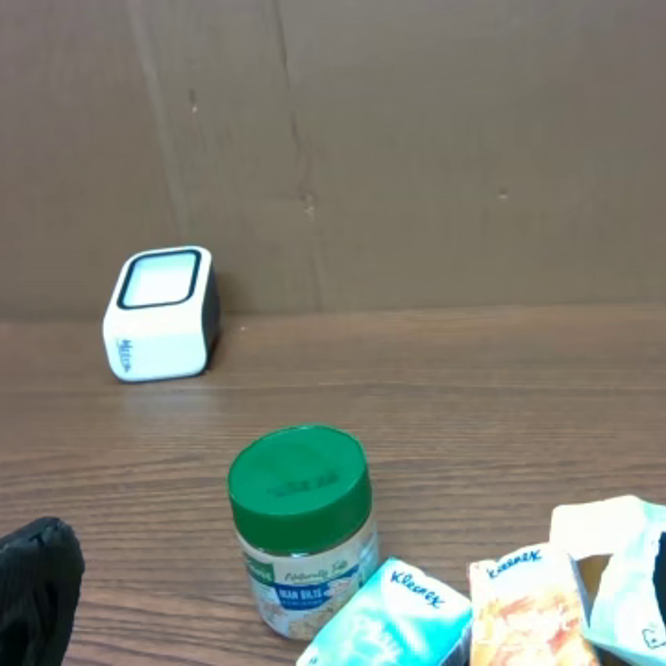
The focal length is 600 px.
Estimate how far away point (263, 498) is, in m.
0.259
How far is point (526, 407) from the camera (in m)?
0.450
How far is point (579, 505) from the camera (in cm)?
34.4
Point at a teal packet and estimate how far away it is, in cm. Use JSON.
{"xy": [404, 620], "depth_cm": 26.2}
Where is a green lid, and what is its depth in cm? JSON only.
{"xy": [300, 498], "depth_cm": 25.7}
